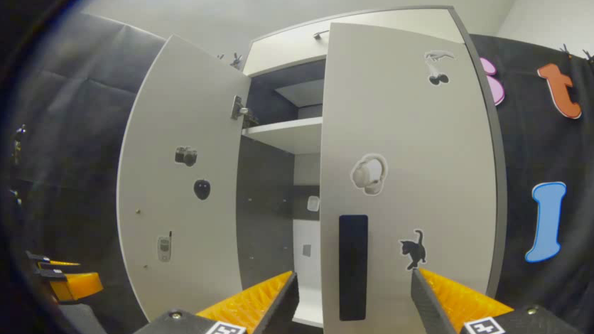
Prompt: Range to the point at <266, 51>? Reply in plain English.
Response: Depth: 507 millimeters.

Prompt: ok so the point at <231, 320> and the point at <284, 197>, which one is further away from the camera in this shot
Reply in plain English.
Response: The point at <284, 197> lies farther out.

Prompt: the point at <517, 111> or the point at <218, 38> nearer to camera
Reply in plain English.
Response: The nearer one is the point at <517, 111>.

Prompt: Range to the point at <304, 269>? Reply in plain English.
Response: Estimated at 667 millimeters.

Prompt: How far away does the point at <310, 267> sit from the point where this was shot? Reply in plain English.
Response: Roughly 660 millimeters.

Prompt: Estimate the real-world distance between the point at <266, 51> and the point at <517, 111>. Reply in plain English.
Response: ~788 millimeters

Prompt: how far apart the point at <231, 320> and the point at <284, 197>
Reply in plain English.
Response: ~582 millimeters

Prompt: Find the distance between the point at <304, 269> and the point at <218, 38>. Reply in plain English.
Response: Roughly 1186 millimeters in a straight line.

